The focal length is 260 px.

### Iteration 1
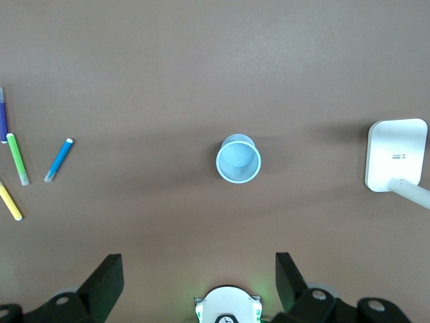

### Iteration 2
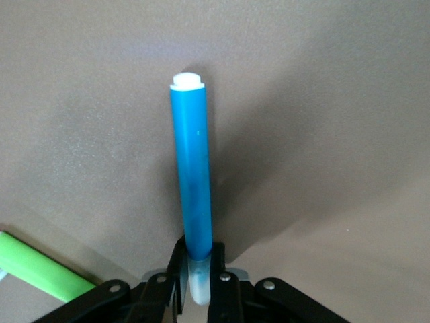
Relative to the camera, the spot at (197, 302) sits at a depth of 0.16m.
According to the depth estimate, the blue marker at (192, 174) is 0.12m from the camera.
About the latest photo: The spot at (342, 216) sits 0.15m from the camera.
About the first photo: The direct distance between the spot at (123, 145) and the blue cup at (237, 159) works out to 0.28m.
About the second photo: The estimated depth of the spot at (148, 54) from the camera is 0.12m.
